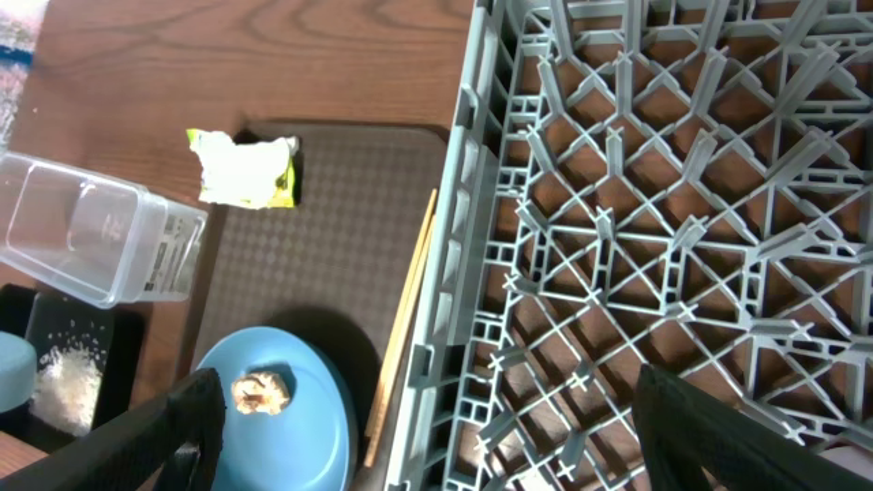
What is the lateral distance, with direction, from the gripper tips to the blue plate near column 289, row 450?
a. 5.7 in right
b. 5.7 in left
b.
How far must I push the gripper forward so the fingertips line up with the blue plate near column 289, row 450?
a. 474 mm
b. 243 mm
b.
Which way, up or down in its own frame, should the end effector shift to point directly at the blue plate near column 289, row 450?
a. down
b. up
a.
